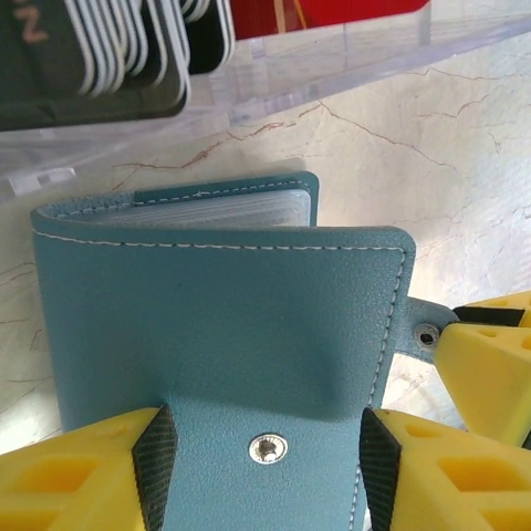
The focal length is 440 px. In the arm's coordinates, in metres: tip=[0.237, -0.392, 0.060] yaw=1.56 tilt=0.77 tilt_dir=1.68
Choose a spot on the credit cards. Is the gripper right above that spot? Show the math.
Credit cards: pixel (82, 50)
Going straight down, the gripper lands at: (256, 423)
Offset right in the image: about -0.035 m
Offset up in the image: about 0.070 m
Image right, in the arm's axes = (cos(yaw), sin(yaw)) = (cos(1.56), sin(1.56)) = (0.011, 1.000)
Image up, in the arm's axes = (-sin(yaw), cos(yaw)) = (-1.000, 0.011)
Move = offset right * image right + offset up * image up = -0.035 * (0.011, 1.000) + 0.070 * (-1.000, 0.011) = (-0.070, -0.034) m
Target = tip + move = (0.237, -0.392) + (-0.070, -0.034) = (0.167, -0.426) m
Distance to move = sqrt((-0.070)^2 + (-0.034)^2) = 0.078 m
Lined up (within 0.02 m)? 0.078 >= 0.02, so no
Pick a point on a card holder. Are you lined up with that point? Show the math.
Card holder: pixel (215, 321)
Going straight down, the gripper lands at: (256, 423)
Offset right in the image: about -0.005 m
Offset up in the image: about 0.025 m
Image right, in the arm's axes = (cos(yaw), sin(yaw)) = (cos(1.56), sin(1.56)) = (0.011, 1.000)
Image up, in the arm's axes = (-sin(yaw), cos(yaw)) = (-1.000, 0.011)
Move = offset right * image right + offset up * image up = -0.005 * (0.011, 1.000) + 0.025 * (-1.000, 0.011) = (-0.025, -0.005) m
Target = tip + move = (0.237, -0.392) + (-0.025, -0.005) = (0.212, -0.397) m
Distance to move = sqrt((-0.025)^2 + (-0.005)^2) = 0.025 m
Lined up (within 0.02 m)? 0.025 >= 0.02, so no
